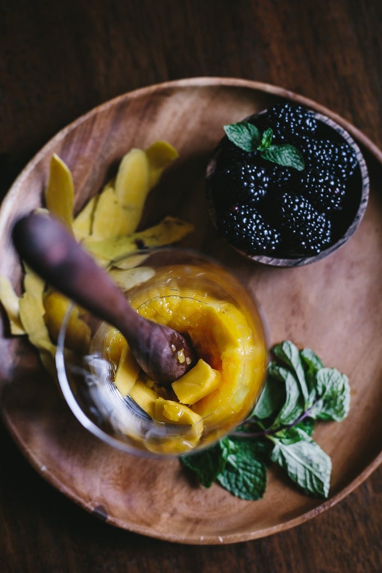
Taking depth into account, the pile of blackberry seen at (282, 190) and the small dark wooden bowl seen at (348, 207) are 3.5 centimetres apart.
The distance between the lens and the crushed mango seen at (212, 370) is 33.9 centimetres.
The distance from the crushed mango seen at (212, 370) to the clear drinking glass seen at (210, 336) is 1.8 centimetres.
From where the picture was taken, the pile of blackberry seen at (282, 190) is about 36.6 centimetres away.
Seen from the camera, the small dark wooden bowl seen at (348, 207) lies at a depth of 37.9 centimetres.
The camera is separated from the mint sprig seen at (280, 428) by 39.3 centimetres.
